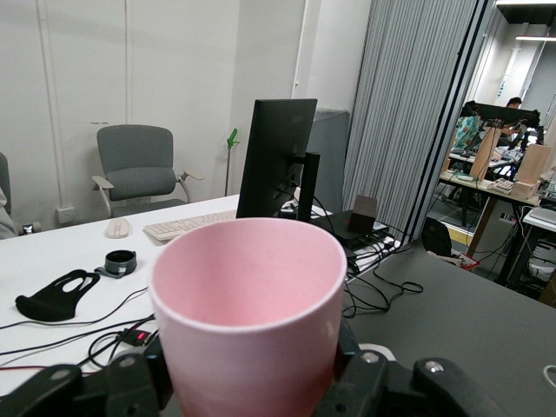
Q: When you look at this photo, can you tell me which of the two, point (533,396) or point (383,102), is positioned farther away from the camera that took it?
A: Point (383,102) is further away.
Q: How far into the scene is point (59,115), counting from the camera?
A: The camera is 1.8 m from point (59,115).
Q: What's the depth to point (346,50)?
A: Point (346,50) sits about 2.3 m away.
Q: what depth is point (437,43) at
A: It's roughly 2.1 m from the lens.
Q: Work out how far point (160,281) is from the camera's viewpoint.
A: Roughly 0.1 m.
Q: Is point (193,298) more than 0.2 m from where the picture was taken?
A: No
Q: Please compute the straight-line distance between point (193,298) and point (59,115).
A: Approximately 2.1 m.
